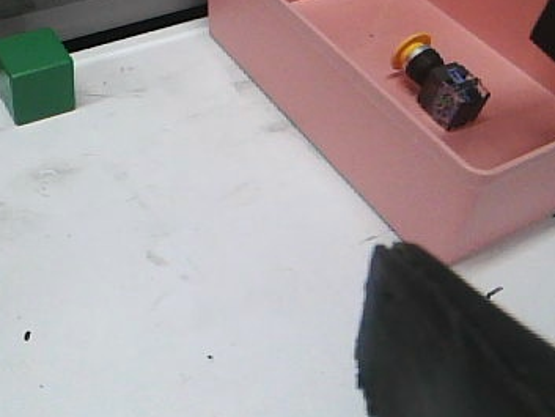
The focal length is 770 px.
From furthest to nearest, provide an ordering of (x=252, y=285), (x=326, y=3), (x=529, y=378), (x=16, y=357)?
1. (x=326, y=3)
2. (x=252, y=285)
3. (x=16, y=357)
4. (x=529, y=378)

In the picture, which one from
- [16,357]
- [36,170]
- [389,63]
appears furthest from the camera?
[389,63]

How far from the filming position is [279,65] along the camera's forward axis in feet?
1.903

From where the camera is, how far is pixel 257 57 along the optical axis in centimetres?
60.6

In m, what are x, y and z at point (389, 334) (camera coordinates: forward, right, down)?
(0.107, 0.014, 0.016)

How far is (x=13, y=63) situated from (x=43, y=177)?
0.086 m

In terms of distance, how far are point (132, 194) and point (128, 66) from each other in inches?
5.55

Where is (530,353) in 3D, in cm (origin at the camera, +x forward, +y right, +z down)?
(8.4, 2.5, 1.4)

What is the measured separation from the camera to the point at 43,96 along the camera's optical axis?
55.2 cm

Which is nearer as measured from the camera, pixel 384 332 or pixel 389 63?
pixel 384 332

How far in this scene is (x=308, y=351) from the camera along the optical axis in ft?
1.544

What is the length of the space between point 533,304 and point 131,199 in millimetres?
267

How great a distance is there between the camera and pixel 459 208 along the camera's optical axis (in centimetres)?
47.6

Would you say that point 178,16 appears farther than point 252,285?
Yes

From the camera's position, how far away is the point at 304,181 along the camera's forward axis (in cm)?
56.3

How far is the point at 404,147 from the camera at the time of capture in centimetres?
48.9

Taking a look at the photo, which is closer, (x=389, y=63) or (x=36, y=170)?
(x=36, y=170)

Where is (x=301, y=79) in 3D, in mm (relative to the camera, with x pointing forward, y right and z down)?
(562, 18, -94)

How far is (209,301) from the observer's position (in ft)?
1.586

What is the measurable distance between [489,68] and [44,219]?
402 millimetres

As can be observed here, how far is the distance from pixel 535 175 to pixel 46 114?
0.341 metres

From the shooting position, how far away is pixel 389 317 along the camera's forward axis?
4.23 inches

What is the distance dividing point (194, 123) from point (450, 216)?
20.8cm
